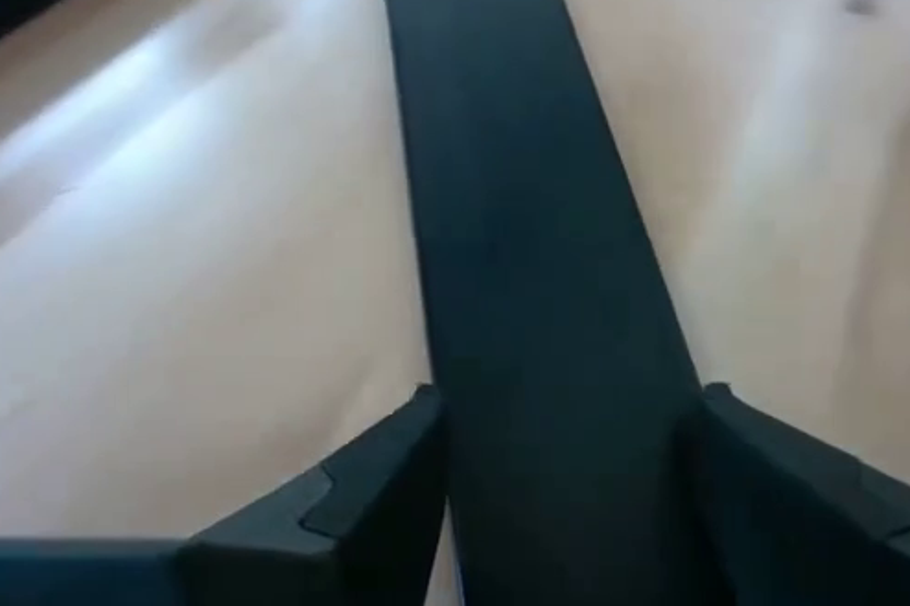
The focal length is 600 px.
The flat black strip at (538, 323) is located 2.1 cm from the end effector's fingertips.
